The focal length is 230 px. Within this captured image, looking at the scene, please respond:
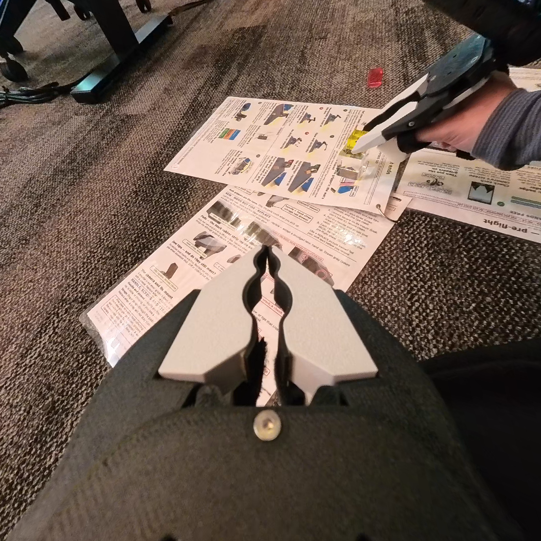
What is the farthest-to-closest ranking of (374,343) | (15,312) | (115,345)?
(15,312) → (115,345) → (374,343)

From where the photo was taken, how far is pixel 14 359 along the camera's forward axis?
32.0 centimetres

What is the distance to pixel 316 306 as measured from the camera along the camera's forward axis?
0.288 feet

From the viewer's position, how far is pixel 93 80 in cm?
67.6

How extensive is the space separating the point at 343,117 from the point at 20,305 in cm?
67.2

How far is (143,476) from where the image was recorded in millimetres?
43

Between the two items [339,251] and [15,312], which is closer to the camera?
[339,251]

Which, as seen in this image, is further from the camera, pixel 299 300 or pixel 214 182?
pixel 214 182

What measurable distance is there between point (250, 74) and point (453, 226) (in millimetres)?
641

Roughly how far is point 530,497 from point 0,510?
1.641ft

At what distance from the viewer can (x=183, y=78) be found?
665 millimetres

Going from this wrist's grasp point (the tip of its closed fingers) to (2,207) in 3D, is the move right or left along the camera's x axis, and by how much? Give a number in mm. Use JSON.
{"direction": "left", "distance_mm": 588}

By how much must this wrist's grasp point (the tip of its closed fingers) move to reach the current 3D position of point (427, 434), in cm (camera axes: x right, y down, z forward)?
(3.6, 5.3, -10.0)

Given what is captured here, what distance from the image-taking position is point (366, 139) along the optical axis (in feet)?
1.017

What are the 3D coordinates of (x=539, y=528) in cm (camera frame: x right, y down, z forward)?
(20.5, 19.7, 17.3)

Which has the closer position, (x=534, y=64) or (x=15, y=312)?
(x=15, y=312)

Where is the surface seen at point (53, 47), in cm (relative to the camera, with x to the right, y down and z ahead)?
(-96.9, -99.5, 101.3)

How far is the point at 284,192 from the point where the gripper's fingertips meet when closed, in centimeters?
27.1

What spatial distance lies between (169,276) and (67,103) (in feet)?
2.605

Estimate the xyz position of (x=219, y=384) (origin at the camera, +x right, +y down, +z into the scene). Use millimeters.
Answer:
(-14, 33, 65)

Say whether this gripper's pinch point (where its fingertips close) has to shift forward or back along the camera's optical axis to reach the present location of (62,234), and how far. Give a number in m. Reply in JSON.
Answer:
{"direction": "forward", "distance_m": 0.276}

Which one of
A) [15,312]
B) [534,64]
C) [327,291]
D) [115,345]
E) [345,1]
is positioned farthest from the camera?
[345,1]

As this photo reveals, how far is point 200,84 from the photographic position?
0.632m

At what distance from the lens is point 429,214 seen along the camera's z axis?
0.330 metres

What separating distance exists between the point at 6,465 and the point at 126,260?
273 millimetres

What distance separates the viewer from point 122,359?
2.81 inches

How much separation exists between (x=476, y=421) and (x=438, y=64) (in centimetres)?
37.8
